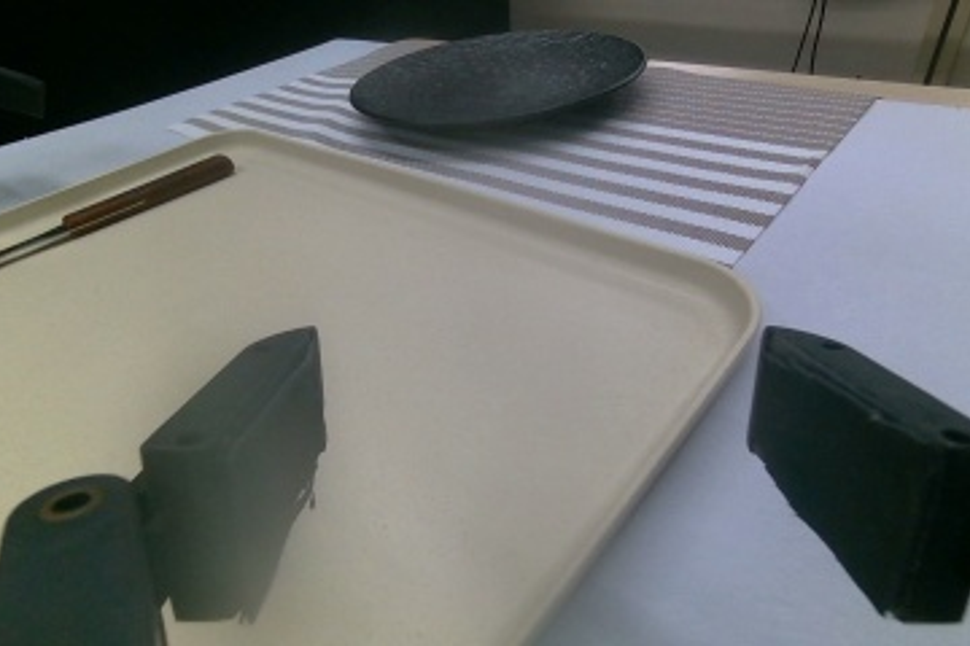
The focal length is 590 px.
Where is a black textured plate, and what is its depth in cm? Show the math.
Pixel: (499, 79)
Opposite edges: (351, 100), (644, 58)
Size in the image = sqrt((644 - 351)**2 + (100 - 58)**2) = 296 px
True size ~ 20.0 cm
Distance = focal length * true size / size in the image = 590 * 20.0 / 296 = 39.9 cm
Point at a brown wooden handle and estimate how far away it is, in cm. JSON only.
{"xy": [101, 213], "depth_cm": 32.3}
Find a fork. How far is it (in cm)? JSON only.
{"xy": [184, 181], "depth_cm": 34.9}
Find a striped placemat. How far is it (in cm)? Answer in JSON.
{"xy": [677, 162], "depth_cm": 31.1}
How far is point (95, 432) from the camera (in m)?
0.195
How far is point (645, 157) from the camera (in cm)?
32.0
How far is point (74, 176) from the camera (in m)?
0.404
